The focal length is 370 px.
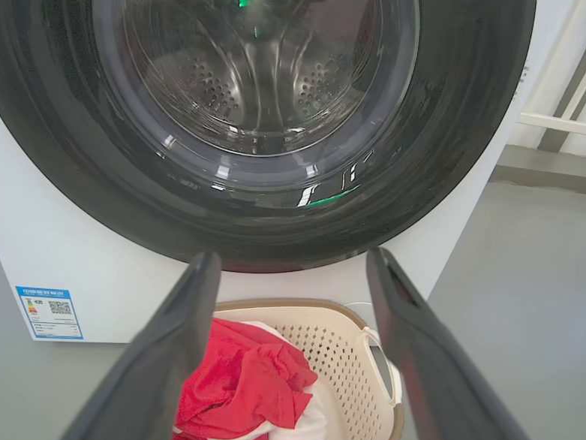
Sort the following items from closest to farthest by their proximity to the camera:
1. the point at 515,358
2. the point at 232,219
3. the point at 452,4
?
the point at 452,4 → the point at 232,219 → the point at 515,358

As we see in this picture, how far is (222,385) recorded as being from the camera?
0.397 m

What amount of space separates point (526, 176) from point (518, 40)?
1.105 meters

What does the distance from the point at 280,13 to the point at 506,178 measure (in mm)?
1192

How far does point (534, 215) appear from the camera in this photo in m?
1.086

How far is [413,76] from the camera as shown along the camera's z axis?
330 millimetres

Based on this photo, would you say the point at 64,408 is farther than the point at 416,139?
Yes

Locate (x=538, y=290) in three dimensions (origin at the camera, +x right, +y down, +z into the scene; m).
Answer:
(0.547, 0.159, 0.802)

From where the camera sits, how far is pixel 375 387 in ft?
1.437

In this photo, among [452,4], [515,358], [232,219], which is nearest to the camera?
[452,4]

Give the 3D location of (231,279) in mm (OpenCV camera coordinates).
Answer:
(-78, 76, 474)

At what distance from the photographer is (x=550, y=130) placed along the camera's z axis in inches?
50.78

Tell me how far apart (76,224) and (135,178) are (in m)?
0.100

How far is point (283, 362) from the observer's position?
0.414 metres

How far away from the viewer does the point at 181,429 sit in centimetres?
38.7

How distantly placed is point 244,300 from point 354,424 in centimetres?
20.6

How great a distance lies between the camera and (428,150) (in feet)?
1.171

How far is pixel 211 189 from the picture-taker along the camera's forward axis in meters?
0.384

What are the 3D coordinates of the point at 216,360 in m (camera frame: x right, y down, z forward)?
(-0.085, 0.157, 0.420)

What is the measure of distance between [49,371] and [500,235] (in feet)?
3.303

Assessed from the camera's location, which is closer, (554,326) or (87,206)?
(87,206)

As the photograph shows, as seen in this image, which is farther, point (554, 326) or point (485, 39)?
point (554, 326)

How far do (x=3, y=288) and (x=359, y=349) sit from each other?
0.545 metres
